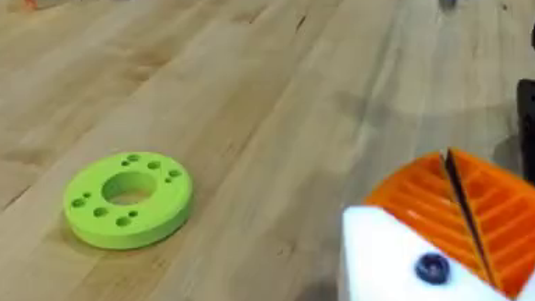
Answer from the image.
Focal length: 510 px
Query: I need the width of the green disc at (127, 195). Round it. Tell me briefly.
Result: A grasp on the green disc at (127, 195) requires a jaw opening of about 3in.
